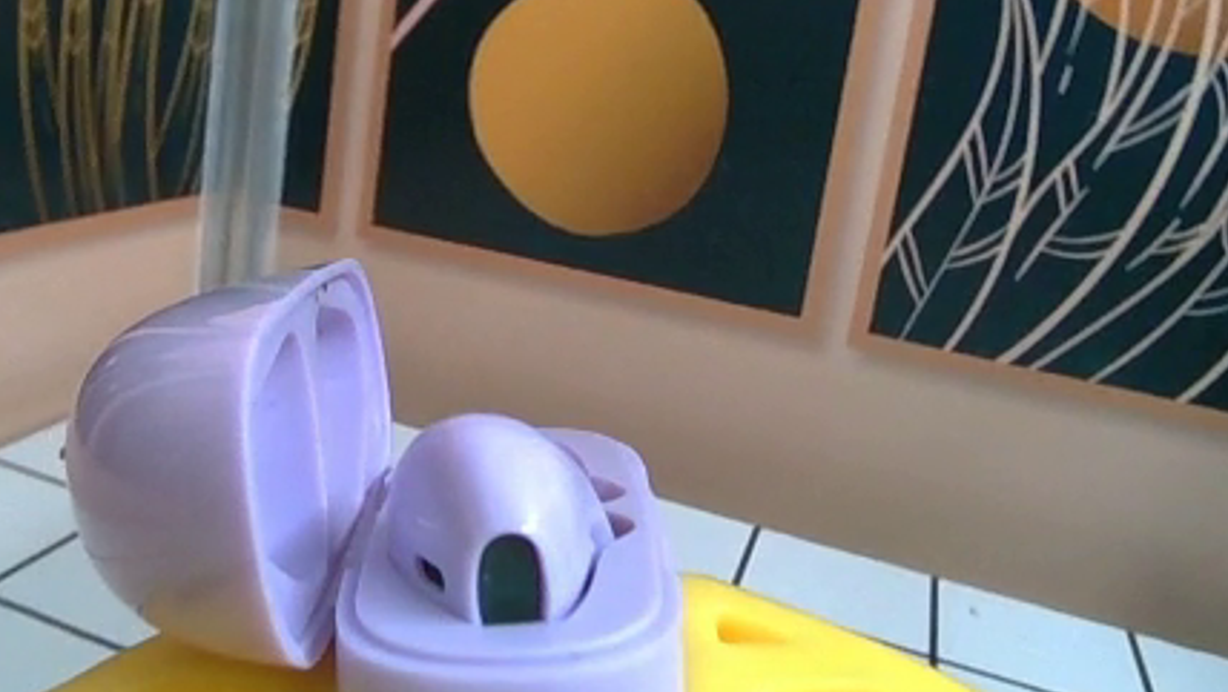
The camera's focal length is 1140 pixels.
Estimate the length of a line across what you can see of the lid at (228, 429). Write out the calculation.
Physical size ≈ 2.3 cm
Edges: (228, 291), (228, 656)
Size in pixels = 656 - 291 = 365 px
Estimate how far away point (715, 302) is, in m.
0.738
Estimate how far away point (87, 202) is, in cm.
71.4
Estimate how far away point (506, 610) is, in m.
0.060
